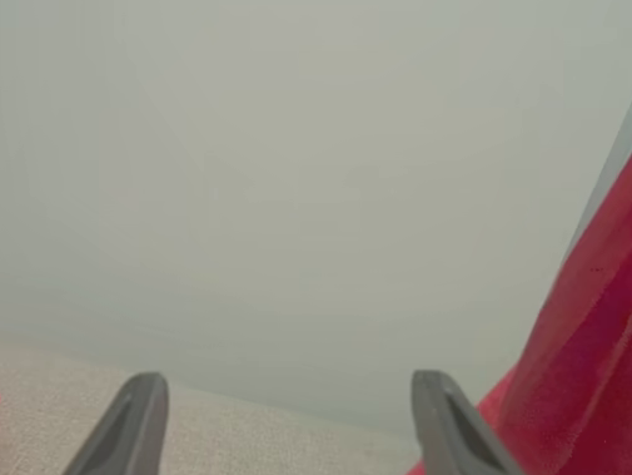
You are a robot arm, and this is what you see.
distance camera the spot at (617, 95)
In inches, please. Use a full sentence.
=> Seen from the camera, the spot at (617, 95) lies at a depth of 28 in.
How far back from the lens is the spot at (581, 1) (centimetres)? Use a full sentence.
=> Along the camera's viewing axis, the spot at (581, 1) is 68 cm out.
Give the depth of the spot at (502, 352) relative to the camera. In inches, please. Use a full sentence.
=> The range from the camera to the spot at (502, 352) is 30 in.
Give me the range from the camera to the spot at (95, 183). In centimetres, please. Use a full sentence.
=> The range from the camera to the spot at (95, 183) is 69 cm.
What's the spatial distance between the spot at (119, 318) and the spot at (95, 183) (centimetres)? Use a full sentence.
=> As the crow flies, the spot at (119, 318) to the spot at (95, 183) is 16 cm.
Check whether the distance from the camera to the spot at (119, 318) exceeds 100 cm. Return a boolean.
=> false
